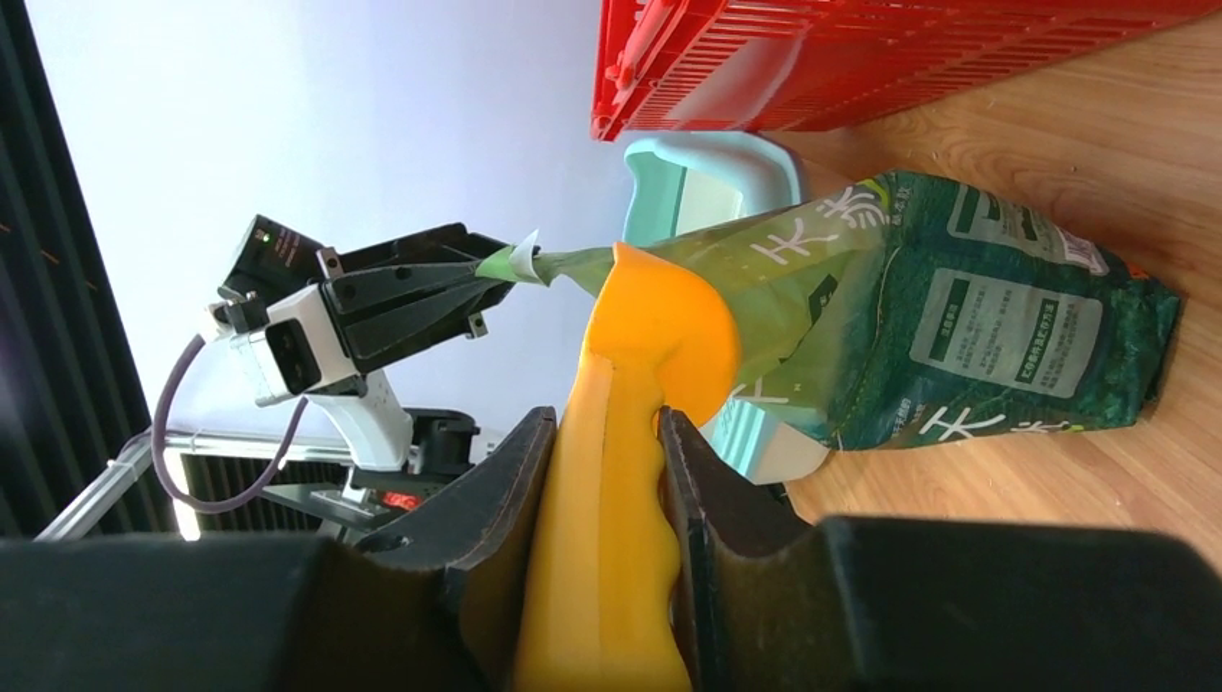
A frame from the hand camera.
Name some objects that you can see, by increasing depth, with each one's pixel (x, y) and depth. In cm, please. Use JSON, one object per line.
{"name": "red plastic basket", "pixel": [757, 65], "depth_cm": 34.2}
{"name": "light green plastic container", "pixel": [685, 182], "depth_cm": 86.8}

